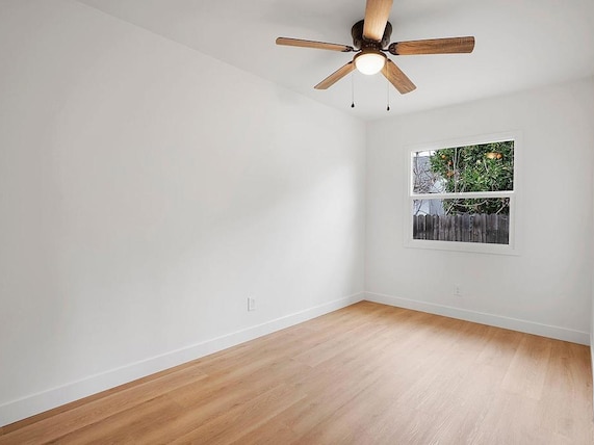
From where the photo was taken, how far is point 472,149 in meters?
3.90

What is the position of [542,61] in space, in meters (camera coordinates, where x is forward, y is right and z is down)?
(2.82, 2.10, -1.37)

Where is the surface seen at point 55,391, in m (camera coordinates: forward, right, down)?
(2.19, -1.51, 1.06)

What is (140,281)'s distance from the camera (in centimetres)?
256

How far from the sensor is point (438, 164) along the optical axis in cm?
419

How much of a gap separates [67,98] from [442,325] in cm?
392

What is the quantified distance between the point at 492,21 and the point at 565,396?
2.61m

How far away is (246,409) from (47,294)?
1422 mm

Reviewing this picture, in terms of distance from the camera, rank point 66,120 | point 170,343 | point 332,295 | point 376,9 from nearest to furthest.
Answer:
1. point 376,9
2. point 66,120
3. point 170,343
4. point 332,295

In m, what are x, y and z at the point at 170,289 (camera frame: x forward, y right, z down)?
(2.73, -1.00, 0.53)

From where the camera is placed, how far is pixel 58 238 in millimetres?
2200

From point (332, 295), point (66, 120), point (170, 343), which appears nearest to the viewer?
point (66, 120)

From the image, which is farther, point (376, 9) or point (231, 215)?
point (231, 215)

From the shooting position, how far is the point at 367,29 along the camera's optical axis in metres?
2.07

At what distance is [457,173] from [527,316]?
5.77ft

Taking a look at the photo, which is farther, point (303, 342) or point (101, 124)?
point (303, 342)

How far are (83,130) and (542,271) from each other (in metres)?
4.21

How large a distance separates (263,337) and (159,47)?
2697mm

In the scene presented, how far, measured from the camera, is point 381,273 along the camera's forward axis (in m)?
4.65

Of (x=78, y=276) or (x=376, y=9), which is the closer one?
(x=376, y=9)

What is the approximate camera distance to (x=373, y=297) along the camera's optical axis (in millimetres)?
4722

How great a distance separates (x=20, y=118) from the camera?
2067 mm

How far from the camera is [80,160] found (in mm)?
2287
